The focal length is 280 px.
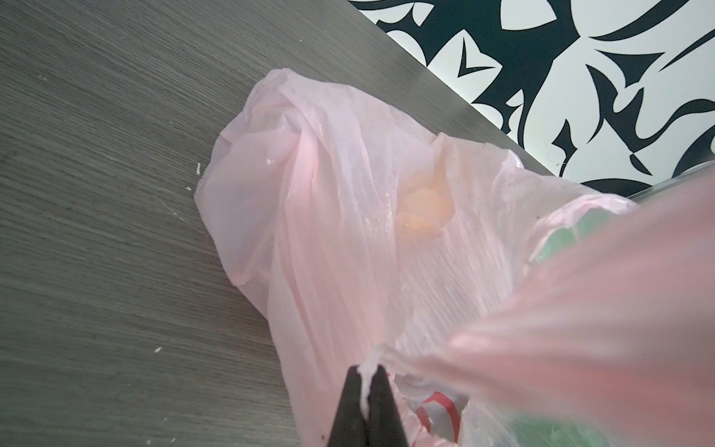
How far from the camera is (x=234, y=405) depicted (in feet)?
0.57

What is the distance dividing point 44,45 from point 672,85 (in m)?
0.92

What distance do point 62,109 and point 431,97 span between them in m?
0.47

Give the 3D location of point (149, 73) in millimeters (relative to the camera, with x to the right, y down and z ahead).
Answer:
(-166, -112, 226)

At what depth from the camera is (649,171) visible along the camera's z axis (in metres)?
0.72

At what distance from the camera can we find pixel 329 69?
365 millimetres

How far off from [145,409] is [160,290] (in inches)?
2.37

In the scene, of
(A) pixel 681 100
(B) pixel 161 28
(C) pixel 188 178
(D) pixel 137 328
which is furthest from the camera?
(A) pixel 681 100

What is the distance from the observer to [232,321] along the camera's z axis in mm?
191

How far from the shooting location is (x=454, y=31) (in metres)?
0.50

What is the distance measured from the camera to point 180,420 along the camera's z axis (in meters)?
0.16

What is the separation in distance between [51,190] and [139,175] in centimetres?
4.3

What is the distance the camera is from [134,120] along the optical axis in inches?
8.12

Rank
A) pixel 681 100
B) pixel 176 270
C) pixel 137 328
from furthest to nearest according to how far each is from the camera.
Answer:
pixel 681 100
pixel 176 270
pixel 137 328

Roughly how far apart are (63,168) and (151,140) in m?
0.05

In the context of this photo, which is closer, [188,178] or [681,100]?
[188,178]

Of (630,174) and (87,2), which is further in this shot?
(630,174)

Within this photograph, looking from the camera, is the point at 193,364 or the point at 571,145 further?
the point at 571,145

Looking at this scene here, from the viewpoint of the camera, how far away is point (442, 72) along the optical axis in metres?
0.55

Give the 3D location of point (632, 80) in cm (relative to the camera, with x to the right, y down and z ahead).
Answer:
(53.7, -26.1, 55.2)

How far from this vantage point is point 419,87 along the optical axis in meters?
0.49

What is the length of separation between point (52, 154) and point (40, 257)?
0.06 metres

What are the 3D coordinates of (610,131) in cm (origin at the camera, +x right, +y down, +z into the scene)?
(57.4, -19.4, 64.1)
